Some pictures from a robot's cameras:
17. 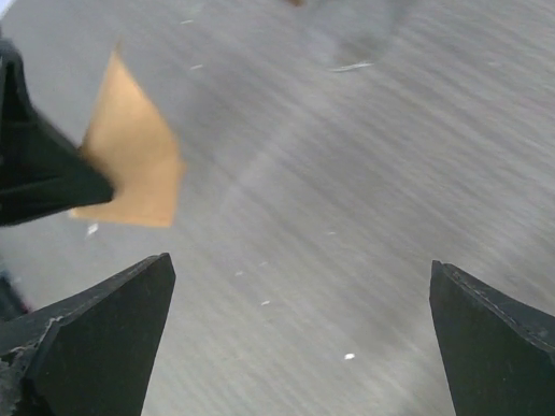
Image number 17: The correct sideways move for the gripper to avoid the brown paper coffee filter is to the right.
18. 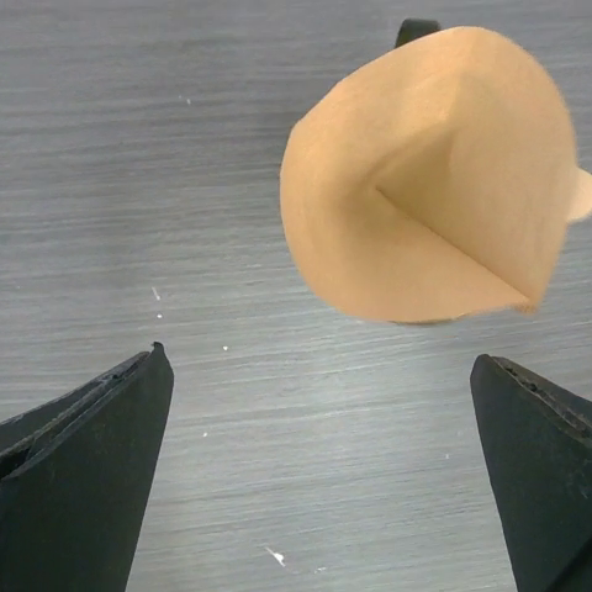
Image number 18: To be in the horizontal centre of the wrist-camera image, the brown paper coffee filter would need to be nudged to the left.
